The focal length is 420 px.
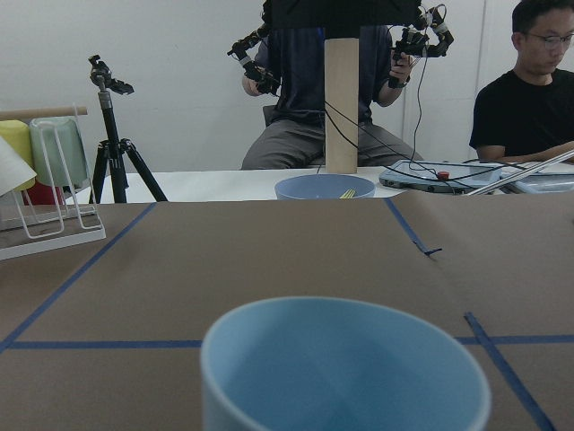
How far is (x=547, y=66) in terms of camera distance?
1.463 meters

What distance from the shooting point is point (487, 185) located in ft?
3.354

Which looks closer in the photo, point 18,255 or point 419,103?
point 18,255

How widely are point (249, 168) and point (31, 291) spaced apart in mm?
1034

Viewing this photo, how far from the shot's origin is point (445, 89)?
2472mm

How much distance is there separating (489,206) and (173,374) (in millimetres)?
538

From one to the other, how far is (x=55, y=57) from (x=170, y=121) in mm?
722

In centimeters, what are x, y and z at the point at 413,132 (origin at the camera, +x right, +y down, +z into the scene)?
(77.2, -52.2, 255.0)

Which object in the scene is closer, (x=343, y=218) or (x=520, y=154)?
(x=343, y=218)

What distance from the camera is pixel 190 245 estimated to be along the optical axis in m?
0.543

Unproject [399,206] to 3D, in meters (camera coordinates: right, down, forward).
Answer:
(0.177, -0.017, 0.659)

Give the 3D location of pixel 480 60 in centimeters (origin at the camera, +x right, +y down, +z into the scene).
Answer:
(112.0, -91.4, 242.1)

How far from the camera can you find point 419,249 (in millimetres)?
509

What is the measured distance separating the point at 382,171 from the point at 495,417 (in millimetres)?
1071

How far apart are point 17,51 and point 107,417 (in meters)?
2.733

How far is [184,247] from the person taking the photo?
1.764ft

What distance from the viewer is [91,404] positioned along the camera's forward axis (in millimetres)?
287

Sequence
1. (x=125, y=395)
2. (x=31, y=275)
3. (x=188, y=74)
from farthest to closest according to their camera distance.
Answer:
(x=188, y=74)
(x=31, y=275)
(x=125, y=395)

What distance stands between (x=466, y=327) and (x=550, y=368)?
0.221 feet

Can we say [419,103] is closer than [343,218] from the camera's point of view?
No

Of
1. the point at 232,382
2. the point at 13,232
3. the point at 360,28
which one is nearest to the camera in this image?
the point at 232,382

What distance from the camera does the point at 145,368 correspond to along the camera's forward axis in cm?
32.0

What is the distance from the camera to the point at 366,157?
1.464 m
